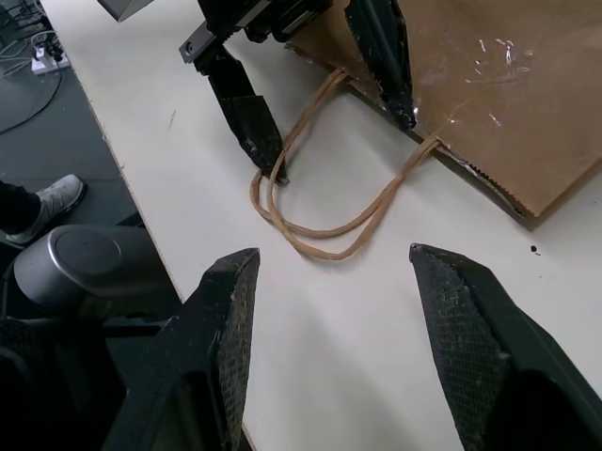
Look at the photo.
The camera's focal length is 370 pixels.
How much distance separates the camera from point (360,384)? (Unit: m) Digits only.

0.145

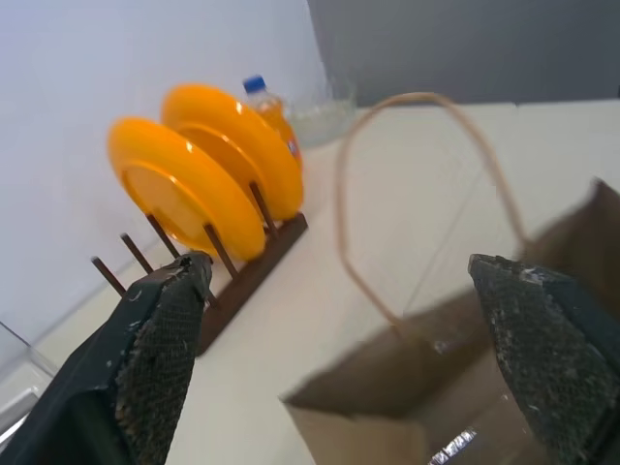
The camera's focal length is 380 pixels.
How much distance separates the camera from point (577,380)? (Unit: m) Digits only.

0.064

